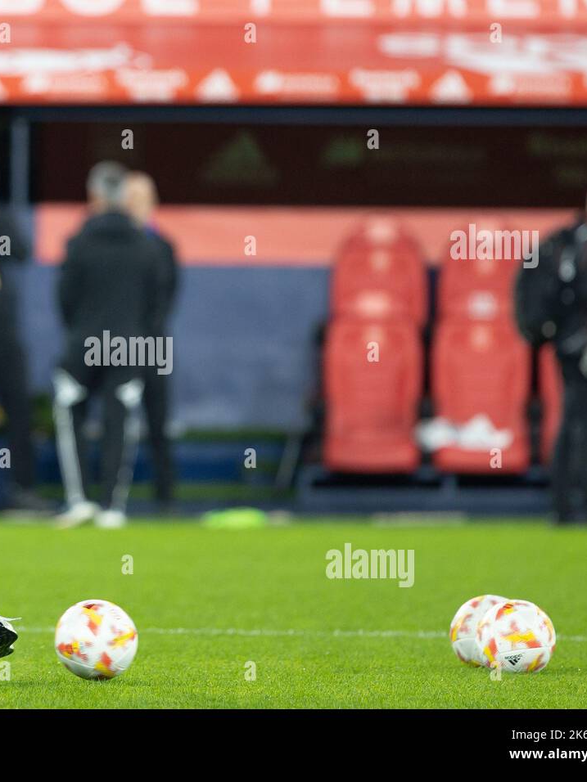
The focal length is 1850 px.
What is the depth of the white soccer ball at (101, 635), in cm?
600.8
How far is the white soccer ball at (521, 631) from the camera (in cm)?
629.3
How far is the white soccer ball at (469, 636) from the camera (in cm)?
649.6
